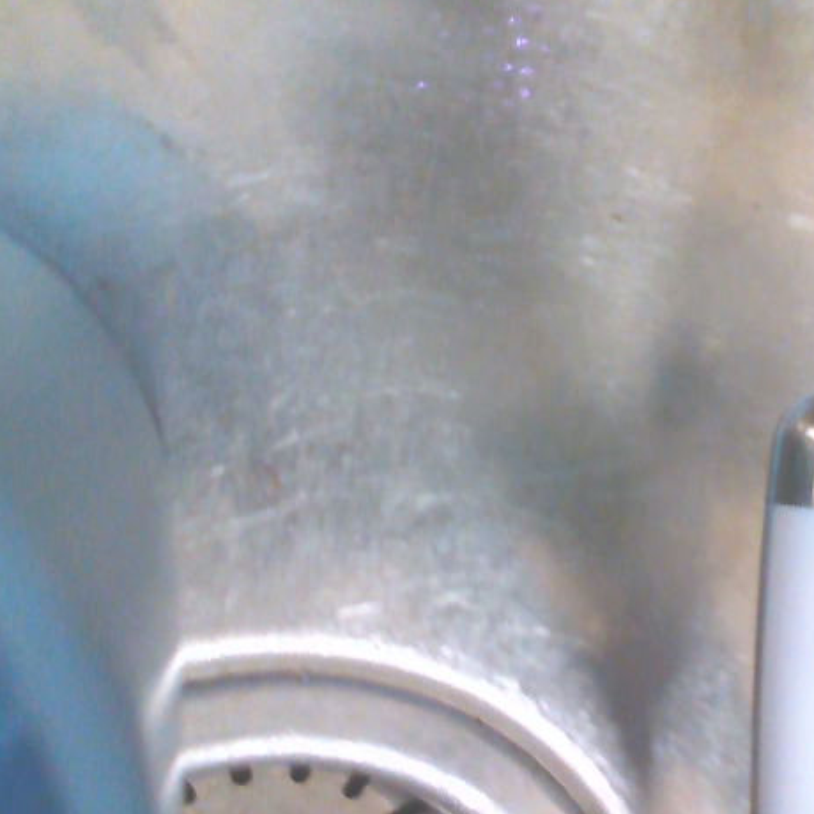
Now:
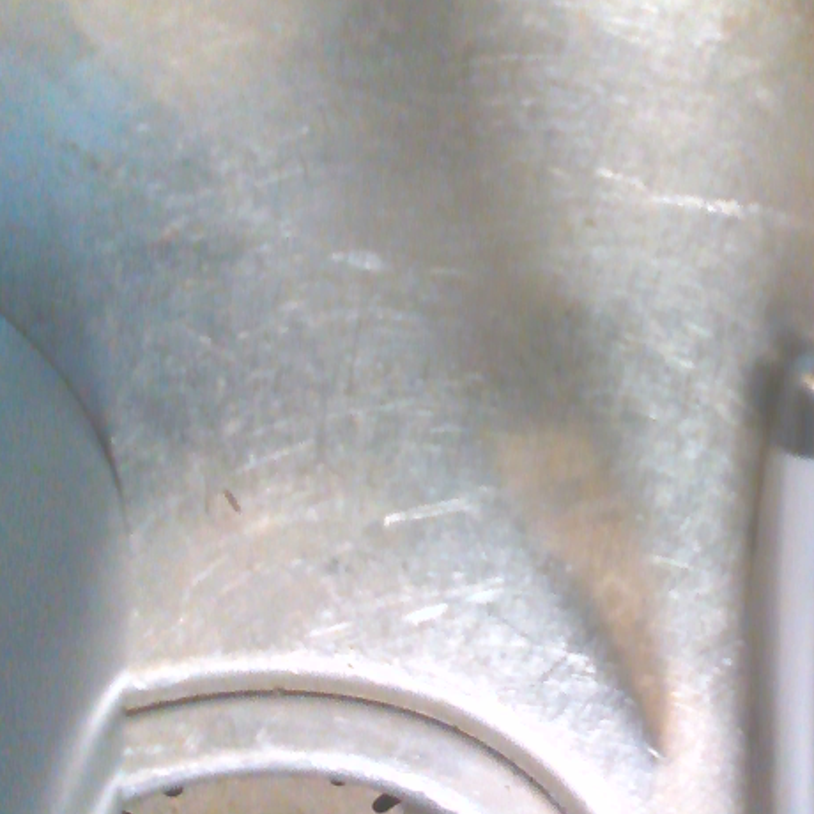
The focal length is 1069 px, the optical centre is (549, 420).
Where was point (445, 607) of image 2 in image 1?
[471, 592]
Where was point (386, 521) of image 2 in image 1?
[418, 500]
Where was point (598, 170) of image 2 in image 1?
[626, 169]
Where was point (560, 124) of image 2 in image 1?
[591, 125]
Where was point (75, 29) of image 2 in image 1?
[156, 19]
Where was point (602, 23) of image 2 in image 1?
[631, 35]
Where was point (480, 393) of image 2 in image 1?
[511, 377]
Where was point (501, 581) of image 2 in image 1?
[525, 568]
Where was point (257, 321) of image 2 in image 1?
[306, 298]
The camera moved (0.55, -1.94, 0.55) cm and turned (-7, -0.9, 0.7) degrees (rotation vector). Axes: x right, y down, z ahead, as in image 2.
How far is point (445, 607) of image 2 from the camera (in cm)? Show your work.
In image 1: (471, 592)
Lens distortion: small
Without the rotation = (471, 592) rotated by (7, 0.9, -0.7) degrees = (490, 461)
Parallax in y = 461 − 607 = -146 px
Pixels from centre = 461 − 420 = 41 px
Depth = (focal length × move down − pixels from centre × move ahead) ÷ parallax = (1069 × (-1.94) − 41 × 0.55) ÷ (-146) = (-2073.86 − 22.55) ÷ (-146) = -2096.41 ÷ (-146) = 14.4 cm
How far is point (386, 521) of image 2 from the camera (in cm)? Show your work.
In image 1: (418, 500)
Lens distortion: small
Without the rotation = (418, 500) rotated by (7, 0.9, -0.7) degrees = (435, 371)
Parallax in y = 371 − 521 = -150 px
Pixels from centre = 371 − 420 = -49 px
Depth = (focal length × move down − pixels from centre × move ahead) ÷ parallax = (1069 × (-1.94) − (-49) × 0.55) ÷ (-150) = (-2073.86 − (-26.95)) ÷ (-150) = -2046.91 ÷ (-150) = 13.6 cm
